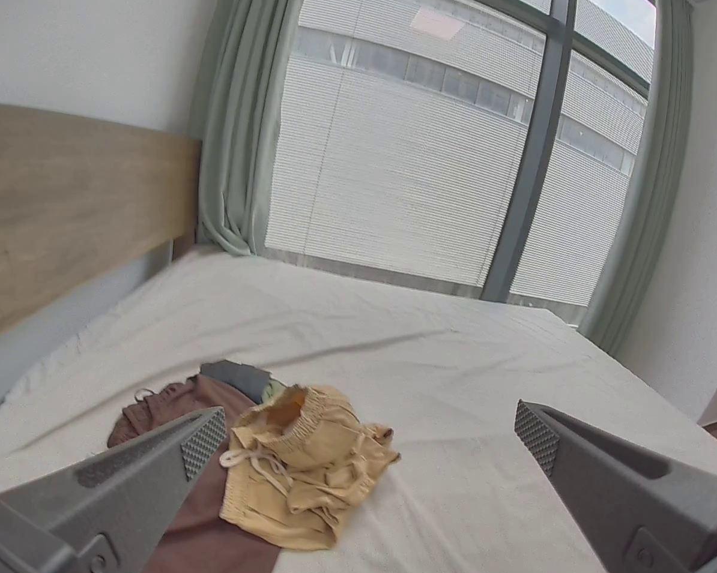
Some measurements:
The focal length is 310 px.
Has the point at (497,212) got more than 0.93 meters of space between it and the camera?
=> yes
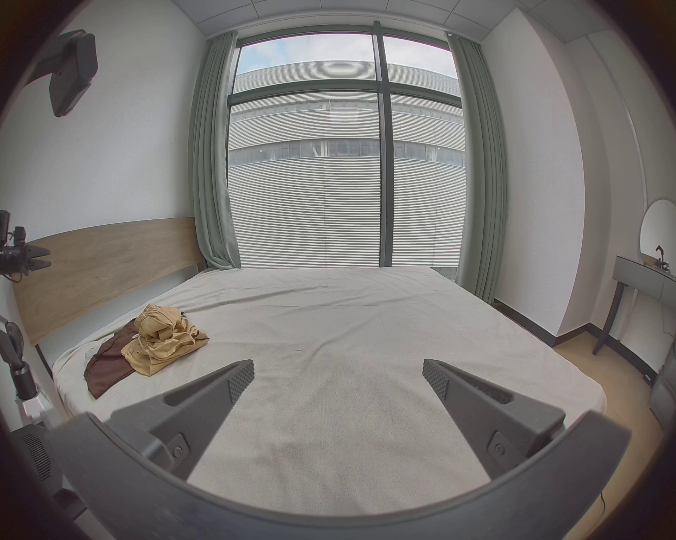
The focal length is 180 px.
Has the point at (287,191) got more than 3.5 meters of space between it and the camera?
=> no
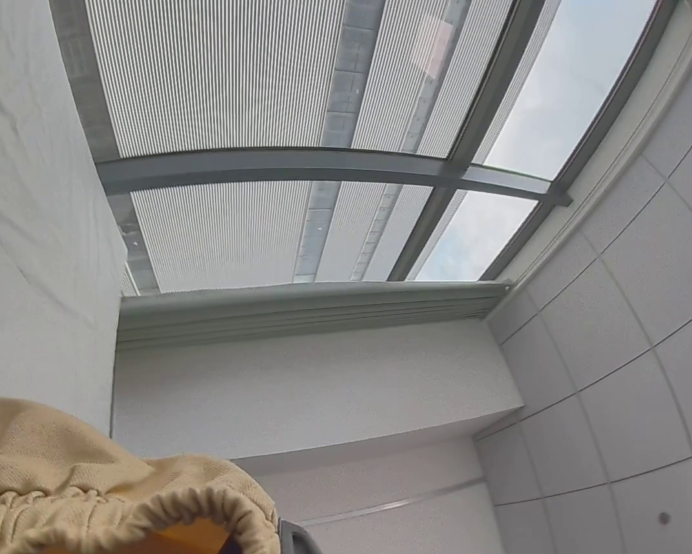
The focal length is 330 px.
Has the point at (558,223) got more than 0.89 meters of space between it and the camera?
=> yes
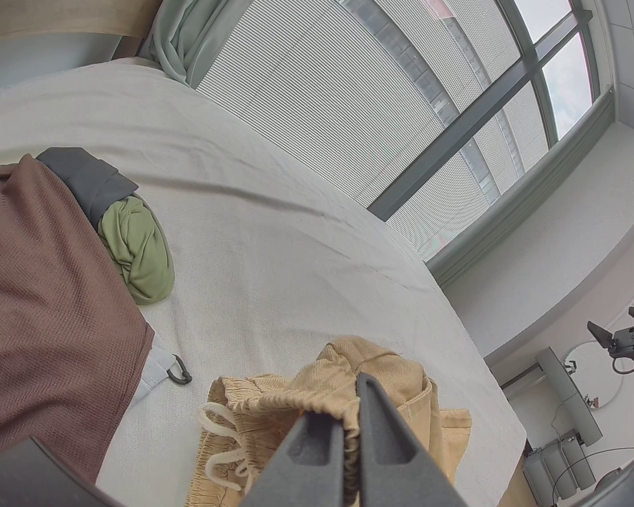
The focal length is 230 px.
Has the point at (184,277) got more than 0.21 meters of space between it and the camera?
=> yes
